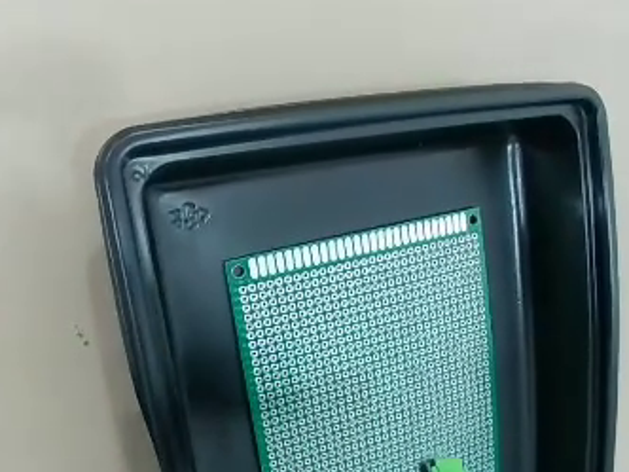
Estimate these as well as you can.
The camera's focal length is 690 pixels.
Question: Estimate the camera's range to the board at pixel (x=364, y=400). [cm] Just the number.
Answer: 19.1

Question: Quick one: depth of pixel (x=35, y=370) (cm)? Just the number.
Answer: 15.5

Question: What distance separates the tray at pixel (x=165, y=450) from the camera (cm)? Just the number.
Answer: 14.2

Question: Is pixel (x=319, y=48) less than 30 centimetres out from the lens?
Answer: Yes

